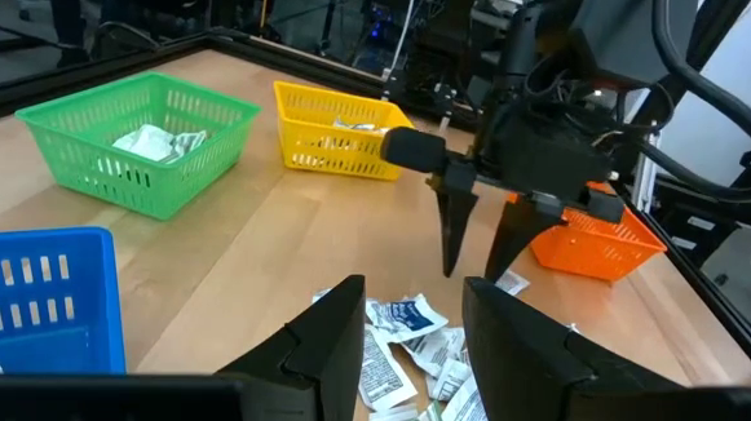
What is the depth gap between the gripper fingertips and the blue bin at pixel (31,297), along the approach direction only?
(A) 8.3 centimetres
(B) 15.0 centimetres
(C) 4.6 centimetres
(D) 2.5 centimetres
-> A
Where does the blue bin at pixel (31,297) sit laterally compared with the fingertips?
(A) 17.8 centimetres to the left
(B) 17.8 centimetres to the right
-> A
